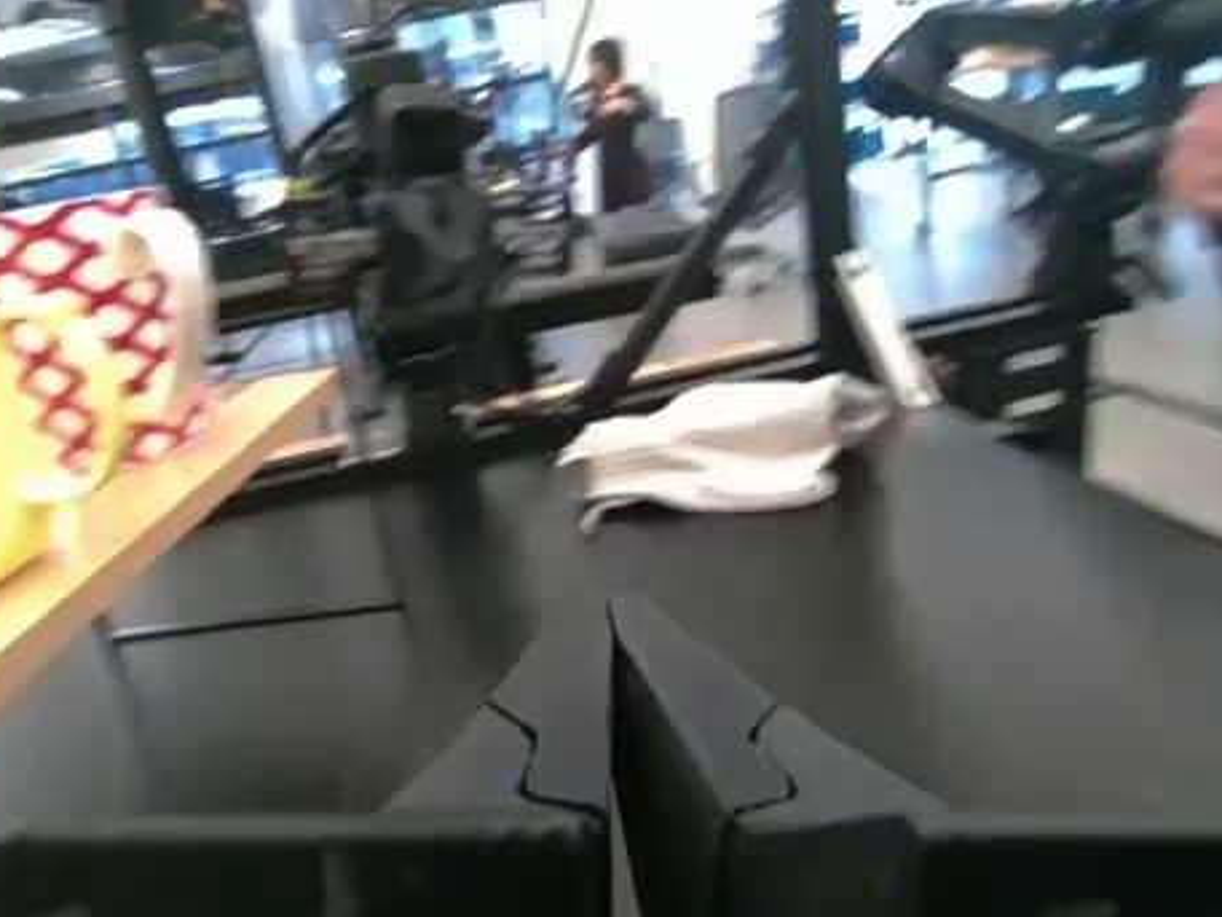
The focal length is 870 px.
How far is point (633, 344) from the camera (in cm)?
76.2
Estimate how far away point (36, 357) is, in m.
0.32
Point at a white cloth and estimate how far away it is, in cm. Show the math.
Location: (730, 451)
Opposite edges: (585, 466), (870, 432)
Size in pixels = √((870 − 585)² + (466 − 432)²) = 287 px
Actual size ≈ 19.7 cm
Distance from the camera = focal length × actual size / size in pixels = 870 × 19.7 / 287 = 59.7 cm
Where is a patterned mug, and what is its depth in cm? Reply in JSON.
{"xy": [105, 250], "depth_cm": 32.9}
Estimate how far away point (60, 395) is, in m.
0.32
